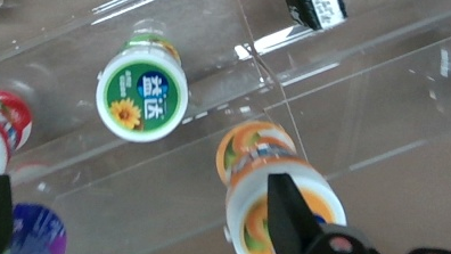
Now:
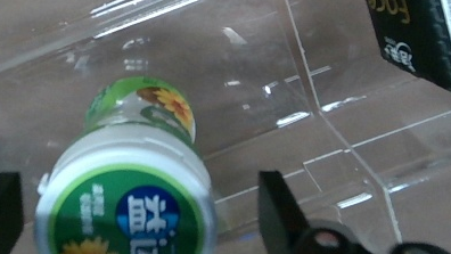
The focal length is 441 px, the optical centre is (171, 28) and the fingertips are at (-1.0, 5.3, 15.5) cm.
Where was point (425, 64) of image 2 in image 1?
[303, 16]
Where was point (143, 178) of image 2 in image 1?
[150, 67]
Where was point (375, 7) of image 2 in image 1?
out of view
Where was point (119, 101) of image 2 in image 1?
[134, 43]
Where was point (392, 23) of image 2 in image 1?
out of view
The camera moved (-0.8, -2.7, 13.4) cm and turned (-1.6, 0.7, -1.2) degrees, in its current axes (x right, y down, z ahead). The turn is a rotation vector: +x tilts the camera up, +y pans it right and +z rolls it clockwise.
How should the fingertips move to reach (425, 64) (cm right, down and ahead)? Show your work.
Match in image 1: (303, 16)
Lens distortion: small
Without the rotation = (303, 16) rotated by (1.6, -0.7, 1.2) degrees = (298, 6)
Shift in x = 298 − 425 = -127 px
Pixels from centre = 298 − 171 = 127 px
Depth = (focal length × move right − pixels from centre × move ahead) / shift = (441 × (-0.8) − 127 × 13.4) / (-127) = (-352.8 − 1701.8) / (-127) = -2054.6 / (-127) = 16.2 cm
Right of the camera = (x − centre x) × depth / focal length = (425 − 171) × 16.2 / 441 = 9.3 cm
Down from the camera = (y − centre y) × depth / focal length = (64 − 28) × 16.2 / 441 = 1.3 cm
From the fingertips = (right, down, depth) − fingertips = (9.3, 1.3, 16.2) − (-1.0, 5.3, 15.5) = (10.3, -4.0, 0.7) cm
Is that point where the fingertips would close? no
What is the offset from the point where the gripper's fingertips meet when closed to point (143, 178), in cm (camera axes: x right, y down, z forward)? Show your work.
Match in image 1: (150, 67)
Lens distortion: small
Without the rotation = (150, 67) rotated by (1.6, -0.7, 1.2) degrees = (144, 54)
Shift in y = 54 − 178 = -124 px
Pixels from centre = 54 − 28 = 26 px
Depth = (focal length × move down − pixels from centre × move ahead) / shift = (441 × (-2.7) − 26 × 13.4) / (-124) = (-1190.7 − 348.4) / (-124) = -1539.1 / (-124) = 12.4 cm
Right of the camera = (x − centre x) × depth / focal length = (143 − 171) × 12.4 / 441 = -0.8 cm
Down from the camera = (y − centre y) × depth / focal length = (178 − 28) × 12.4 / 441 = 4.2 cm
From the fingertips = (right, down, depth) − fingertips = (-0.8, 4.2, 12.4) − (-1.0, 5.3, 15.5) = (0.2, -1.1, -3.1) cm
Is that point where the fingertips would close? maybe
